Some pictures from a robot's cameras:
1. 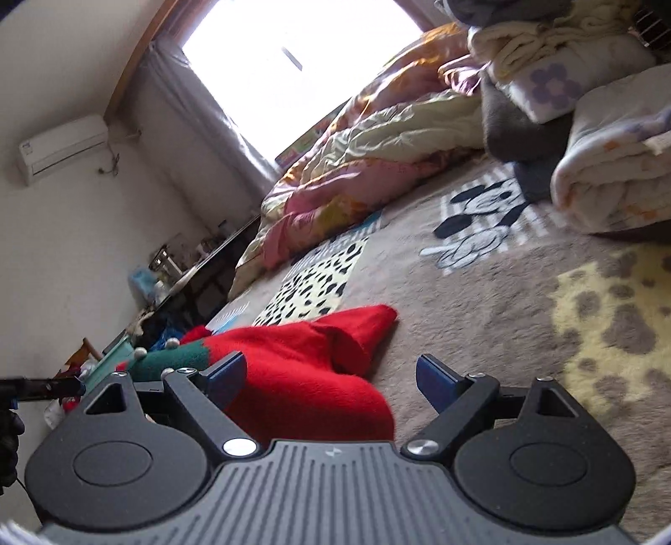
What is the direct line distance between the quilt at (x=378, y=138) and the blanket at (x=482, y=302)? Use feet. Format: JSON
{"estimate_ft": 2.0}

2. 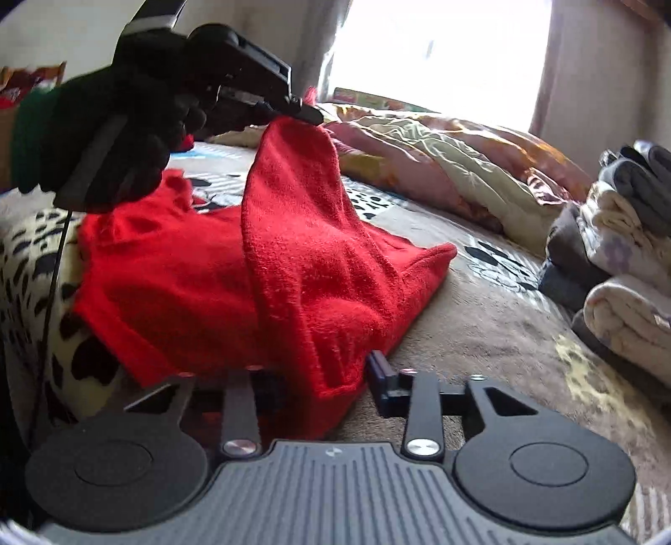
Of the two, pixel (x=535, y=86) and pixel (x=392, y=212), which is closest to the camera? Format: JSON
{"estimate": "pixel (x=392, y=212)"}

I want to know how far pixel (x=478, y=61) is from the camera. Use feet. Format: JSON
{"estimate_ft": 4.6}

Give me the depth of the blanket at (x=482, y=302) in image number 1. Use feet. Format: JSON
{"estimate_ft": 0.8}

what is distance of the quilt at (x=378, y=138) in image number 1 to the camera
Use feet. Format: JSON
{"estimate_ft": 2.4}

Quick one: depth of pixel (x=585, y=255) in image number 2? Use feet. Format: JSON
{"estimate_ft": 1.3}

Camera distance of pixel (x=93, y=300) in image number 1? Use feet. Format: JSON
{"estimate_ft": 5.2}

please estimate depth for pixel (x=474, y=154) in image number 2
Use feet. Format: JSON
{"estimate_ft": 2.8}

